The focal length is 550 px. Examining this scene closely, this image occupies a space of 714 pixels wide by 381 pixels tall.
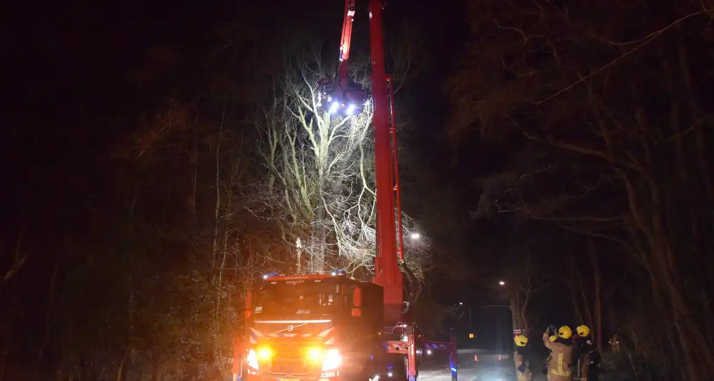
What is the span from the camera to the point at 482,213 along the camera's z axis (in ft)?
65.1

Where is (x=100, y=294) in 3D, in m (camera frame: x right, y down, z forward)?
(-6.53, 2.64, 13.99)

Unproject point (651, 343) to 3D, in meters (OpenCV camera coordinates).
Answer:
(10.41, 5.41, 19.42)

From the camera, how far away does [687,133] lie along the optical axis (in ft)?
43.2

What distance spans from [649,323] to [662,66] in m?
11.8

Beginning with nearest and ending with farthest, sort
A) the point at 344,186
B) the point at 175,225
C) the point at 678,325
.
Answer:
1. the point at 678,325
2. the point at 175,225
3. the point at 344,186

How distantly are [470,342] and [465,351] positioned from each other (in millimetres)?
19221

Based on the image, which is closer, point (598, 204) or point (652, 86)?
point (652, 86)

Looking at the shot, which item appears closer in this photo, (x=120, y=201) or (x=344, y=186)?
(x=120, y=201)

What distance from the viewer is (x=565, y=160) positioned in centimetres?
1738

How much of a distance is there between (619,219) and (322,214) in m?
10.1

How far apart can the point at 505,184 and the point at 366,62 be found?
23.0 feet

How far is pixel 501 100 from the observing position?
13.5 metres

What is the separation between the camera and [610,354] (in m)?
22.5

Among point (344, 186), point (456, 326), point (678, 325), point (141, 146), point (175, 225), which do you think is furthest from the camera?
point (456, 326)

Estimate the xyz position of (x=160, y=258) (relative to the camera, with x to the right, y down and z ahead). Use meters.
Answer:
(-5.63, 1.95, 15.78)

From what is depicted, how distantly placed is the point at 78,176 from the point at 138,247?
258 cm

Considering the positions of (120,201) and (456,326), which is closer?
(120,201)

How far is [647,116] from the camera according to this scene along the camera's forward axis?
13891 millimetres

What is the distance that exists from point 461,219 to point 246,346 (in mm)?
17459

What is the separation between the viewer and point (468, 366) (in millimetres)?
23844

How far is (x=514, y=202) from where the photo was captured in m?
19.8

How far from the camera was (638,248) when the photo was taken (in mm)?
16516
